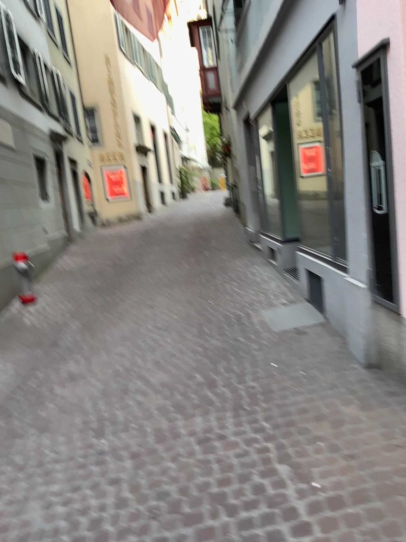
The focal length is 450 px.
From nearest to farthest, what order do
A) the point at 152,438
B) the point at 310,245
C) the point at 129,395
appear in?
the point at 152,438 → the point at 129,395 → the point at 310,245

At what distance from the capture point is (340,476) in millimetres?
2182

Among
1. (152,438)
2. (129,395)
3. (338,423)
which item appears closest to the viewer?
(338,423)

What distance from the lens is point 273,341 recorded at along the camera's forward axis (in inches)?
157

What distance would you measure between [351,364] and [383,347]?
34 centimetres

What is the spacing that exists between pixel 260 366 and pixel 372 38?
7.76ft

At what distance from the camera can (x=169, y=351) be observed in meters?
4.19

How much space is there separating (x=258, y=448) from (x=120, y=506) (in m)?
0.79

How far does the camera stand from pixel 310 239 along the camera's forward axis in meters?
4.93

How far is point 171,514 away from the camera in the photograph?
7.12ft

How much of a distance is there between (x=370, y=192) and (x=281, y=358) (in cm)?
148

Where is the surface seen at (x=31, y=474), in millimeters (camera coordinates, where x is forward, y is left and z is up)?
(2756, 1055, -1254)

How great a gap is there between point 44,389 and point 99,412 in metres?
0.85

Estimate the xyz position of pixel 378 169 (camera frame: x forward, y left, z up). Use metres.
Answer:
(2.74, -1.06, 0.61)

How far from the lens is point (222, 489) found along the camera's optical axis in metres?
2.26

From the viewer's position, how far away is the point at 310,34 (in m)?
3.75

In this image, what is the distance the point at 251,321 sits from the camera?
4.57 metres

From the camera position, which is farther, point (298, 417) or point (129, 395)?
point (129, 395)

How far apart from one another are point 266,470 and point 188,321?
266 cm

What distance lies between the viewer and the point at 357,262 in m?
3.12

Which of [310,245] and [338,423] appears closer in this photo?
[338,423]

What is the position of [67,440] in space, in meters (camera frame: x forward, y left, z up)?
(3.05, 0.92, -1.16)
